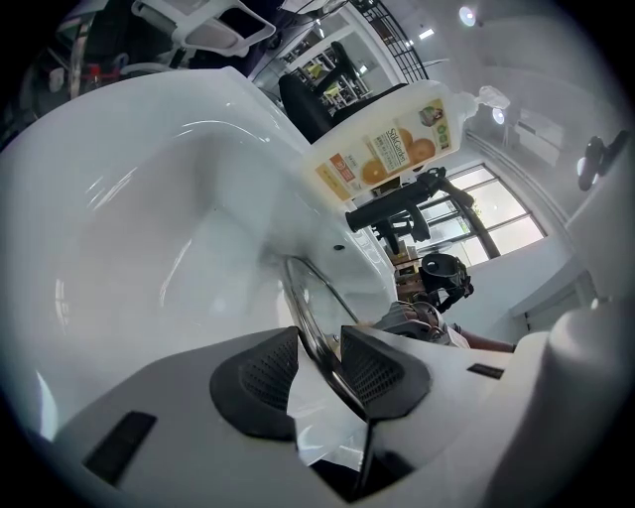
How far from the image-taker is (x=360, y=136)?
14.5 cm

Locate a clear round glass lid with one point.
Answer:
(306, 302)

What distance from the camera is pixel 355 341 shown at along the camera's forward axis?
0.08 m

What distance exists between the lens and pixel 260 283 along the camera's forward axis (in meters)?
0.22

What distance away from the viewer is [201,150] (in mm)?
108

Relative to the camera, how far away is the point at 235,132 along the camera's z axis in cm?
12.6

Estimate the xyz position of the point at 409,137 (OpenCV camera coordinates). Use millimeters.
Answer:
(107, -136, 133)

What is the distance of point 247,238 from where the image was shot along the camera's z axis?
0.22m

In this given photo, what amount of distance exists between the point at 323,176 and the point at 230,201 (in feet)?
0.44

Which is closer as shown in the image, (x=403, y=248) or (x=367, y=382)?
(x=367, y=382)

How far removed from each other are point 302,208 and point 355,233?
0.13 meters

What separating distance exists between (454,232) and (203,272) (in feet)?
15.57

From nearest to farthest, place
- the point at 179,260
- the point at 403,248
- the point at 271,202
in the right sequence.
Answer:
the point at 179,260 < the point at 271,202 < the point at 403,248

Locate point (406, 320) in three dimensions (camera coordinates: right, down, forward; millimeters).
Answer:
(150, 115, 220)

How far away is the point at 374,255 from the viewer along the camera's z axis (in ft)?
1.24

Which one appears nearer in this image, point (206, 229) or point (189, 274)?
point (189, 274)

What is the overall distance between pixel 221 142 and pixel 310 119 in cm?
41.7

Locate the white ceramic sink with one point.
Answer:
[149, 229]

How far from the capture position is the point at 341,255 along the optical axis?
299 millimetres
